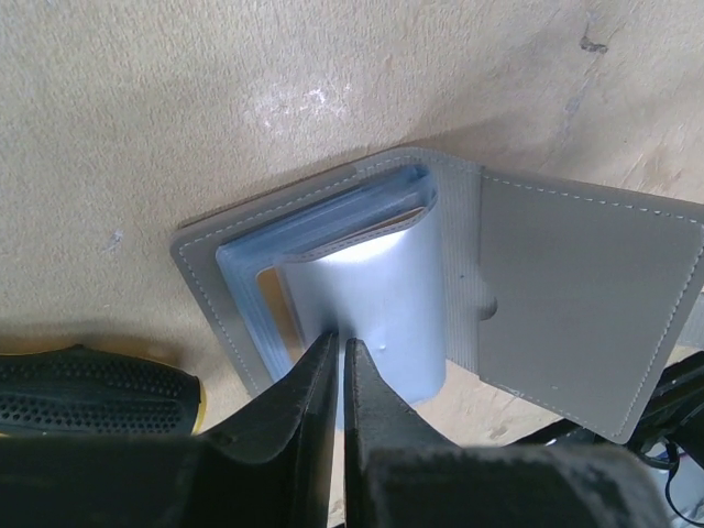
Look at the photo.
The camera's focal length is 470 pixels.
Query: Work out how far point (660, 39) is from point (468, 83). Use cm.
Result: They're about 7.5 cm apart.
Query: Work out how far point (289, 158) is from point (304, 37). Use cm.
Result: They're about 3.2 cm apart.
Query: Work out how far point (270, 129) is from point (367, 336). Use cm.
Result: They're about 6.7 cm apart.
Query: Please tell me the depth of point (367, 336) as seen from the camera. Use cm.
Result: 14.7 cm.
